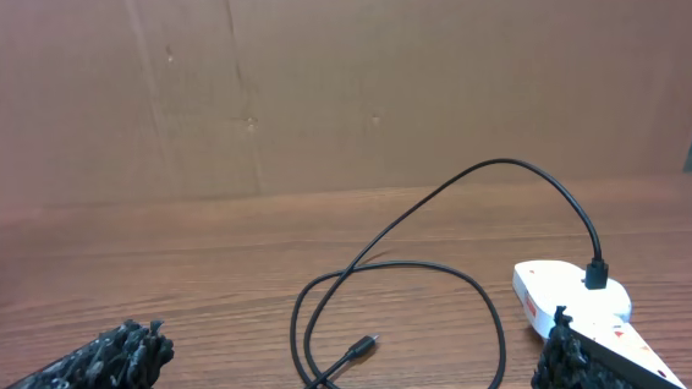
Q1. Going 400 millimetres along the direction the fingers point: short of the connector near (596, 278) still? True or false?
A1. false

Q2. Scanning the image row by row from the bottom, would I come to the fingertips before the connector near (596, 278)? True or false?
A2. true

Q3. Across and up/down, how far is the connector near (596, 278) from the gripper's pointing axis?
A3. 175 millimetres right; 99 millimetres down

